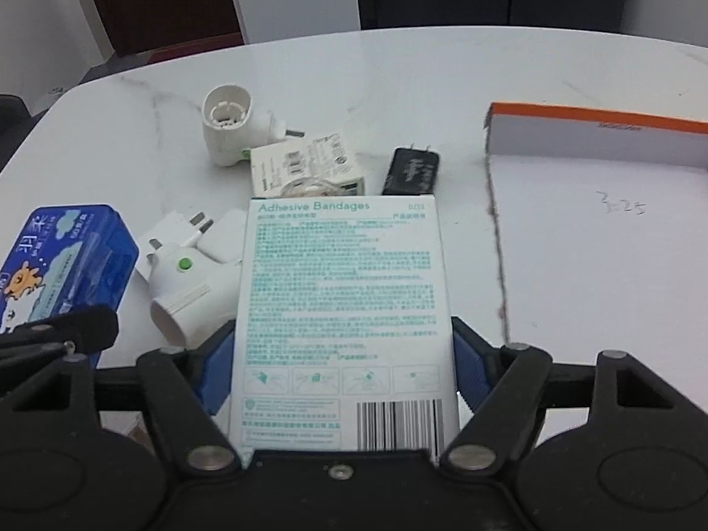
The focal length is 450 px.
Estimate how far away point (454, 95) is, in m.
0.40
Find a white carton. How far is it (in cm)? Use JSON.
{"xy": [343, 334], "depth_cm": 12.3}
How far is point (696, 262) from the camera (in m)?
0.25
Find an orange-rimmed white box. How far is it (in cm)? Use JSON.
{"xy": [643, 236], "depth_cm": 27.0}
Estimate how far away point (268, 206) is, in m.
0.15
